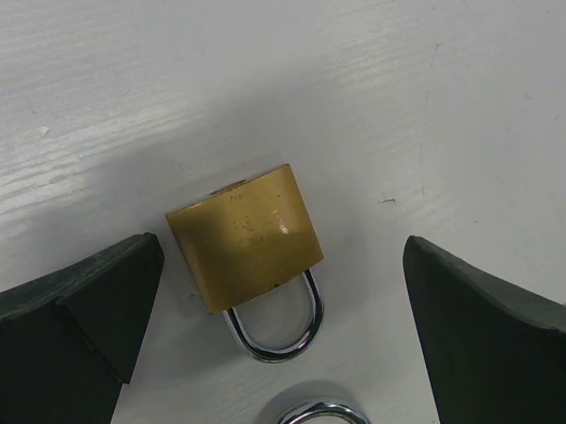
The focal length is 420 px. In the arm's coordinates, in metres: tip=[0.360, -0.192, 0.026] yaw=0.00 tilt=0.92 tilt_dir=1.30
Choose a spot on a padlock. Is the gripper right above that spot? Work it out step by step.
Padlock: at (246, 238)
Where the gripper would land: (277, 241)
Gap right in the image: about -0.012 m
Gap up in the image: about 0.002 m
Image right, in the arm's axes = (cos(yaw), sin(yaw)) = (cos(0.00), sin(0.00)) = (1.000, 0.000)
Image up, in the arm's axes = (-sin(yaw), cos(yaw)) = (0.000, 1.000)
Move = gap right * image right + gap up * image up = -0.012 * (1.000, 0.000) + 0.002 * (0.000, 1.000) = (-0.012, 0.002) m
New position = tip + move = (0.360, -0.192) + (-0.012, 0.002) = (0.348, -0.190) m
Length of the move = sqrt((-0.012)^2 + 0.002^2) = 0.012 m
Lined up (within 0.02 m)? 0.012 < 0.02, so yes
